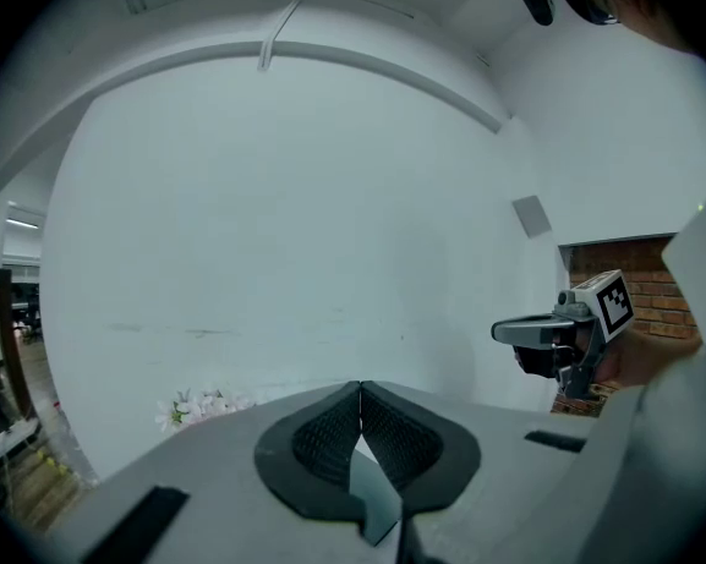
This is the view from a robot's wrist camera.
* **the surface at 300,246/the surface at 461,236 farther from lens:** The surface at 461,236
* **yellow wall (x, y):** Not in view
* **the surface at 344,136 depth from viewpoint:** 531 millimetres
